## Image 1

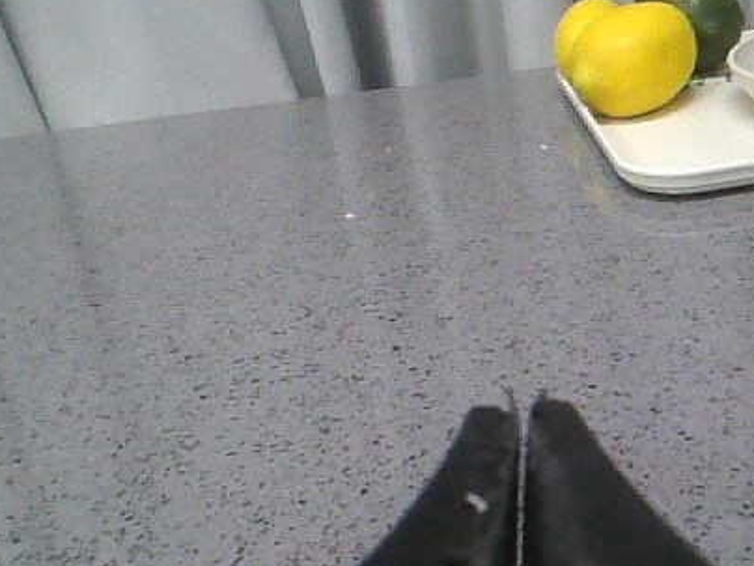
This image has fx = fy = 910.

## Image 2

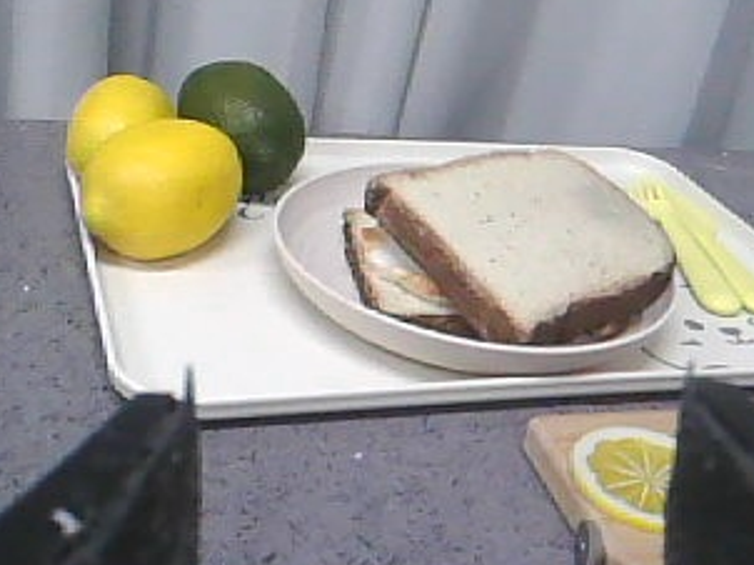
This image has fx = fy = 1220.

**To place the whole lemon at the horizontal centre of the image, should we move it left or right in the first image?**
left

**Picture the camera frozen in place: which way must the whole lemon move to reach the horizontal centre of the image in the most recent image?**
right

